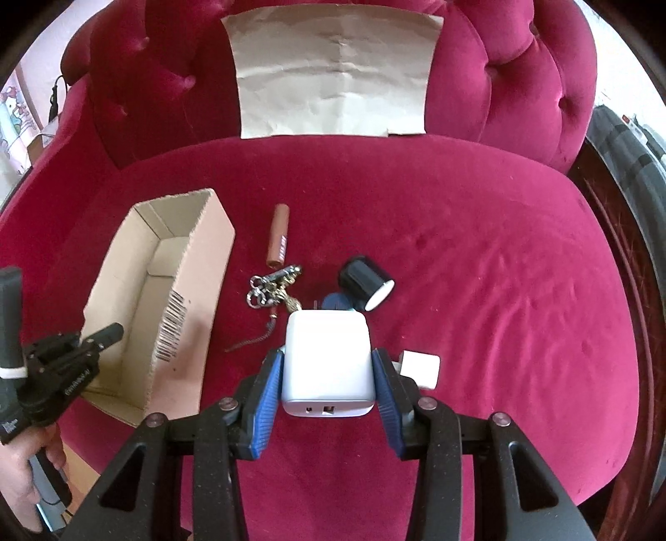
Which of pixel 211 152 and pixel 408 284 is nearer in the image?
pixel 408 284

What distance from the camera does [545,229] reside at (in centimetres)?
25.3

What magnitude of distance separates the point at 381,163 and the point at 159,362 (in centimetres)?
32.9

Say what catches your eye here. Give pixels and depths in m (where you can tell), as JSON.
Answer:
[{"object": "round red velvet seat", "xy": [479, 271], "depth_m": 0.233}, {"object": "small white plug adapter", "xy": [421, 366], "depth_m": 0.177}, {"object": "brown lipstick tube", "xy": [278, 235], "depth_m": 0.247}, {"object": "blue disc", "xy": [335, 302], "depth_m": 0.225}, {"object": "black cap", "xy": [364, 283], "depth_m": 0.200}, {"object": "box", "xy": [167, 300]}]

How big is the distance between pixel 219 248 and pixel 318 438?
0.190m

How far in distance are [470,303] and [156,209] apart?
0.340m

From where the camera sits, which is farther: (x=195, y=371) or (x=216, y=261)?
(x=216, y=261)

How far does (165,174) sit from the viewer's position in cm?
34.6

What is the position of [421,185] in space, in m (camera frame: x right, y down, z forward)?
(0.114, -0.128, 0.286)

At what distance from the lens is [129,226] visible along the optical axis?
0.211 metres

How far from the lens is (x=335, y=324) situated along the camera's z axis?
0.407 ft

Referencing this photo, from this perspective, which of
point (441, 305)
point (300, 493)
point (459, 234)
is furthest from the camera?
point (459, 234)

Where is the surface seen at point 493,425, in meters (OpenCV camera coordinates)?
(0.052, 0.043, 0.060)

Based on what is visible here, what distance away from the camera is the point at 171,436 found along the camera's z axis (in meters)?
0.061

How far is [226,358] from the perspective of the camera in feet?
0.692

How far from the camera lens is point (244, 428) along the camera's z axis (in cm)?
6.6

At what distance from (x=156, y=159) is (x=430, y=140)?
1.685 ft

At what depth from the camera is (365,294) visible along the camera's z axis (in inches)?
7.82
